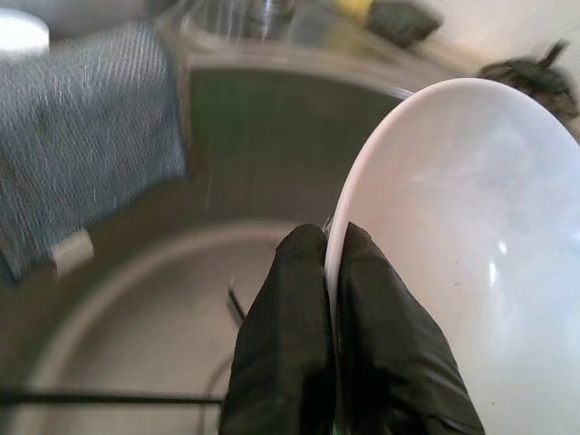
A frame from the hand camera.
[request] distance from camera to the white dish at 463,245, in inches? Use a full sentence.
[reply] The distance between the lens and the white dish at 463,245 is 5.7 inches.
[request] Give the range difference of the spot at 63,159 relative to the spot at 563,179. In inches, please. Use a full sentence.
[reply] The spot at 63,159 sits deeper in the scene than the spot at 563,179, by 3.2 inches.
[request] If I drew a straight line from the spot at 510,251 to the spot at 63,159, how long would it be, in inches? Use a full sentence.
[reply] Between the spot at 510,251 and the spot at 63,159, the distance is 9.3 inches.
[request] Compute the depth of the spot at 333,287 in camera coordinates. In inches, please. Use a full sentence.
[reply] Looking through the camera, the spot at 333,287 is about 2.8 inches away.
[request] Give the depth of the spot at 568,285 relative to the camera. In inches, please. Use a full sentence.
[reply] Seen from the camera, the spot at 568,285 lies at a depth of 5.5 inches.
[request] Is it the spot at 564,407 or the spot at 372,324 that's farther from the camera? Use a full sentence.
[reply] Comparing the spot at 372,324 and the spot at 564,407, the more distant object is the spot at 564,407.
